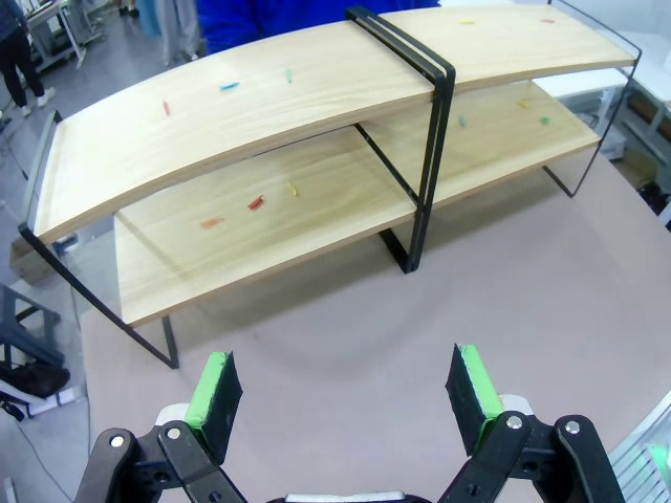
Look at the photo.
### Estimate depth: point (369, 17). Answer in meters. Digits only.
0.41

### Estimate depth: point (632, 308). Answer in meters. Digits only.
0.55

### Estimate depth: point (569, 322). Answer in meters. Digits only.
0.55

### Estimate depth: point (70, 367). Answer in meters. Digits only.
1.37

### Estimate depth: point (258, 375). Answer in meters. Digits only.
0.54

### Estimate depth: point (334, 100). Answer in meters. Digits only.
0.33

